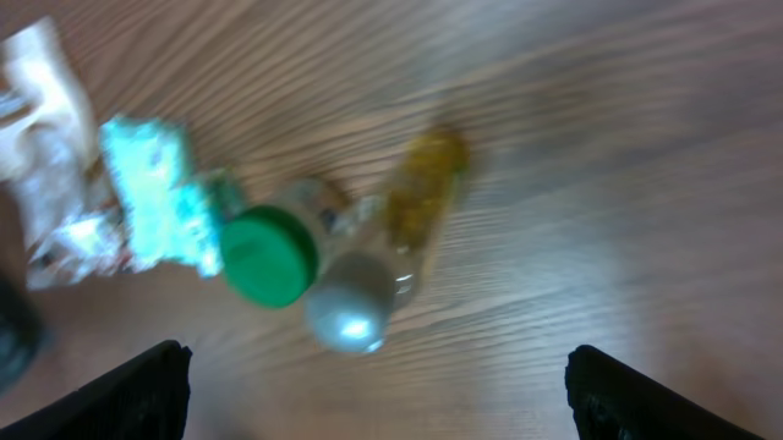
(1) In a straight line, how far is the green lid from the fingertips, in inches? Round it. Just the number.
Solution: 6
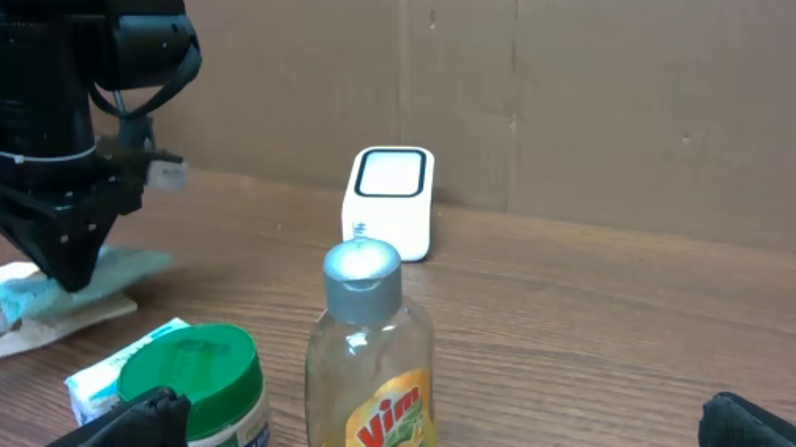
(2) In a straight line, how far is the bottle located at column 371, row 427 from the fingertips, in inches? Round it. Just the number.
Solution: 5
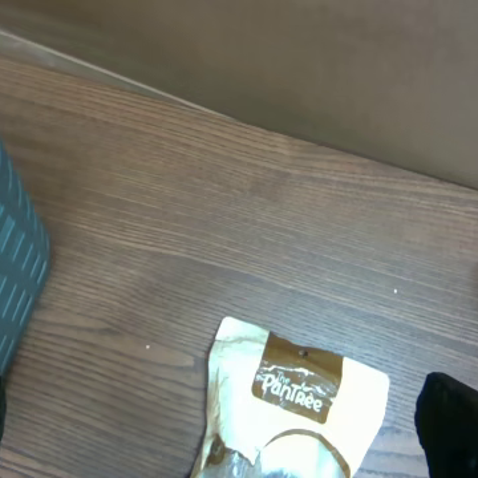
(3) In a straight line, how far is the brown snack bag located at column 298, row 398 from the fingertips, in inches? Round it. Just the number.
Solution: 11
